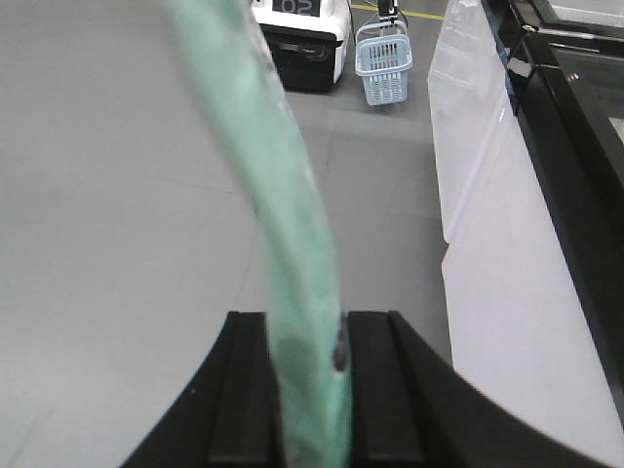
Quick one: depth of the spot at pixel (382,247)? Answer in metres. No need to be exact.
~1.53 m

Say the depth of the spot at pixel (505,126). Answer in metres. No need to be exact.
~0.84 m

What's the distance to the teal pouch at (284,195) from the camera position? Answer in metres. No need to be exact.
~0.09 m

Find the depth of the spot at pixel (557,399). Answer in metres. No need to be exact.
~0.55 m

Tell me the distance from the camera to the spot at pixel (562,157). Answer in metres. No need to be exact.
~0.59 m

